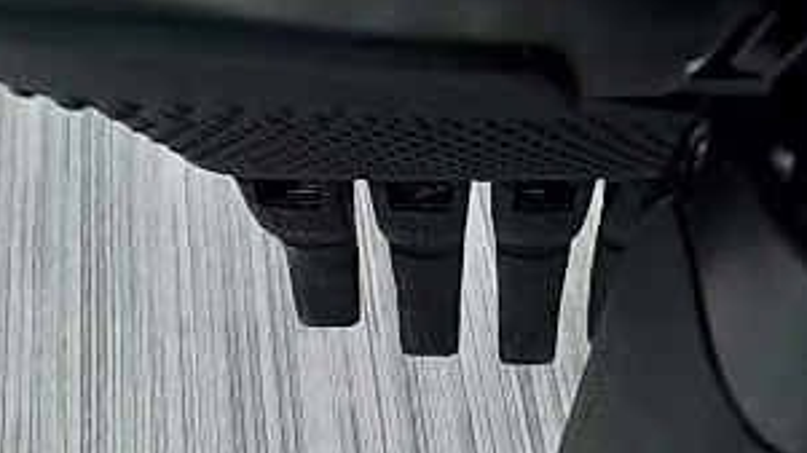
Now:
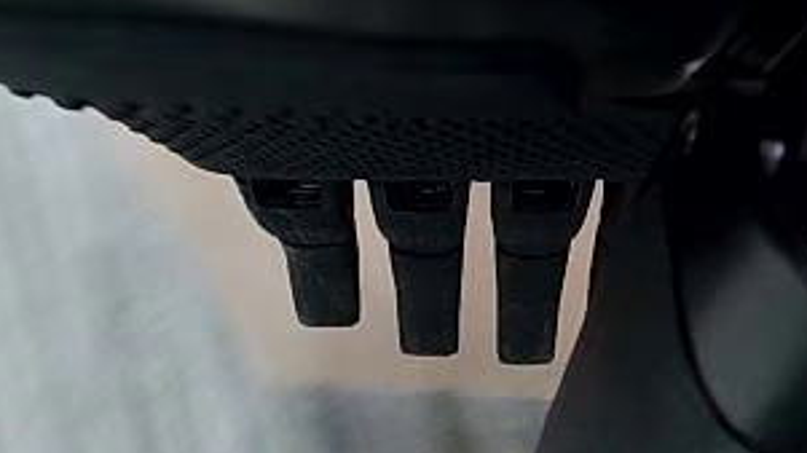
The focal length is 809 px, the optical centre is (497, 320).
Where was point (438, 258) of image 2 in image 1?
on the gripper
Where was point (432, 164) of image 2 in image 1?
on the gripper
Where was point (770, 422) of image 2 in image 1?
on the gripper
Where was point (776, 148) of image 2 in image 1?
on the gripper
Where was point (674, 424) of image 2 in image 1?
on the gripper
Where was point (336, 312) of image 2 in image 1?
on the gripper
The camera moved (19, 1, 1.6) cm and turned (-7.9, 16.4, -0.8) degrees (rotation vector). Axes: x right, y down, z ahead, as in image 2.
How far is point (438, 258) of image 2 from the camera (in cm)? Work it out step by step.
In image 1: it moves with the camera, so can't triangulate
Depth ≈ 14.5 cm
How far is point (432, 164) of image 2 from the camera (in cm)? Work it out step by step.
In image 1: it moves with the camera, so can't triangulate
Depth ≈ 8.0 cm
